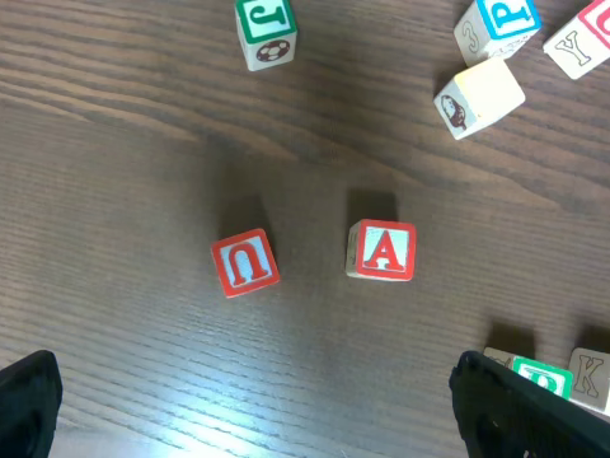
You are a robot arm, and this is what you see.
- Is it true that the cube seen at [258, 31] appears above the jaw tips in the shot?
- Yes.
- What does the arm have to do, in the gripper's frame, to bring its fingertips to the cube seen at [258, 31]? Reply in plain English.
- Using the gripper's own axes, the move from the fingertips to the cube seen at [258, 31] is 0.4 centimetres right, 7.0 centimetres up and 19.0 centimetres forward.
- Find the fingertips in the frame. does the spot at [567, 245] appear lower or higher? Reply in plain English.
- The spot at [567, 245] is higher in the frame.
